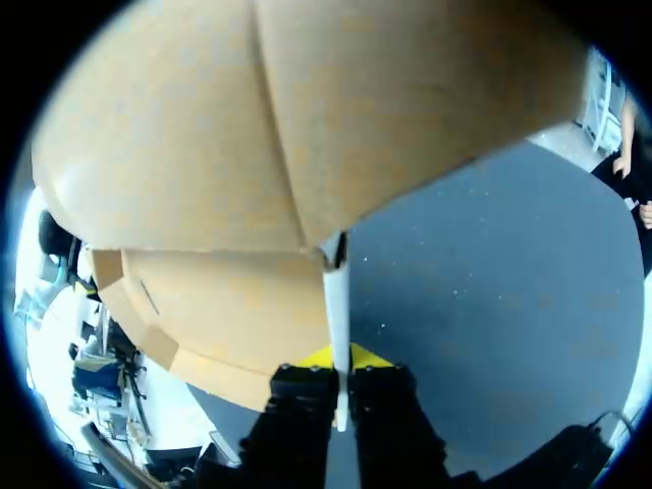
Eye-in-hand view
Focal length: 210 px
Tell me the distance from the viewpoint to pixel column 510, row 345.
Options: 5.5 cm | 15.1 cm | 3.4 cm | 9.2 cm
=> 15.1 cm
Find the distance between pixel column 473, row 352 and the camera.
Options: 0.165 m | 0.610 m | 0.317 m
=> 0.165 m
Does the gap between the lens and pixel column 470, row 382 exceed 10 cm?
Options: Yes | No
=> Yes
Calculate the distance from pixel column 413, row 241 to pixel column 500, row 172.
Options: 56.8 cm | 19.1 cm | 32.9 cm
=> 19.1 cm
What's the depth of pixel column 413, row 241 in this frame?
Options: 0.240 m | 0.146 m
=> 0.240 m
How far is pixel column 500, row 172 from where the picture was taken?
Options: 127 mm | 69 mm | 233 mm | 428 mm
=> 233 mm
